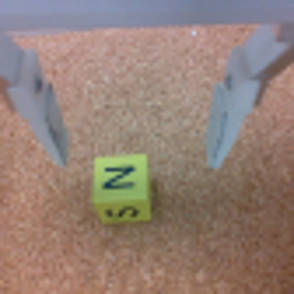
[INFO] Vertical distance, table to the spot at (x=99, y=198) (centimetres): 3.3
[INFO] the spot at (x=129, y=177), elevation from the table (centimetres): 3.5
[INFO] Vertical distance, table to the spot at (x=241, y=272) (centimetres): 0.0
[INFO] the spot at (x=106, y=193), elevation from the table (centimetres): 3.3
